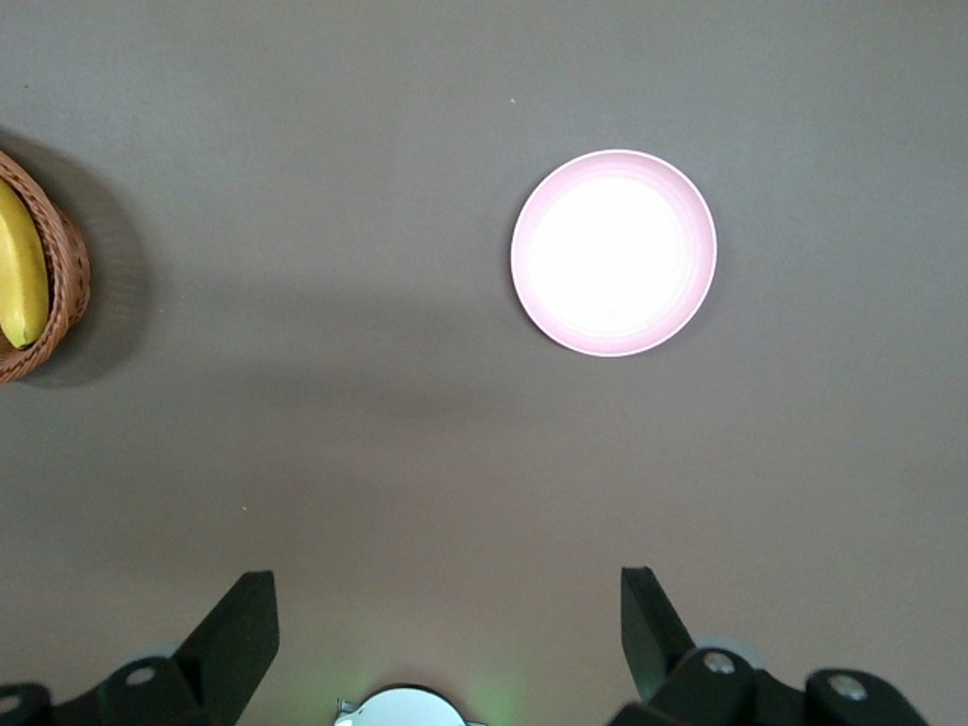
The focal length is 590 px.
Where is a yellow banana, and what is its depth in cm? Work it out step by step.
Position in the image: (24, 298)
Edges: (24, 206), (24, 347)
Apparent size = 347 - 206 = 141 px
Real size ~ 13.8 cm
Distance from the camera = focal length * real size / apparent size = 590 * 13.8 / 141 = 57.7 cm
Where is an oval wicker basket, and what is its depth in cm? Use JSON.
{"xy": [65, 253], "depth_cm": 56.7}
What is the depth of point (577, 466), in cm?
63.9
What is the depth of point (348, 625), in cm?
70.0
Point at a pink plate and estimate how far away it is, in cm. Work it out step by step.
Position in the image: (613, 248)
Edges: (614, 150), (614, 356)
Apparent size = 356 - 150 = 206 px
Real size ~ 20.0 cm
Distance from the camera = focal length * real size / apparent size = 590 * 20.0 / 206 = 57.3 cm
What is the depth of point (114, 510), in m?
0.681
